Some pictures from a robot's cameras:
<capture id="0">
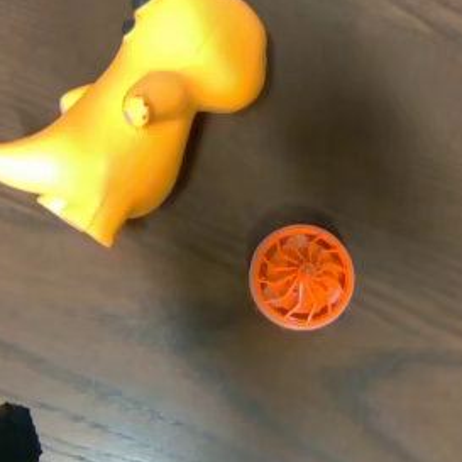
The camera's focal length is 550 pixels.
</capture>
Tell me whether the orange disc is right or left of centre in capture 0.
right
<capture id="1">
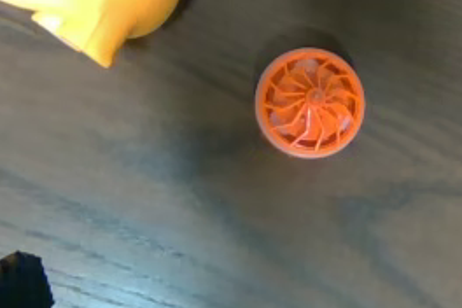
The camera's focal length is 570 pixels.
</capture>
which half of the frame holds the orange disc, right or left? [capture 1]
right
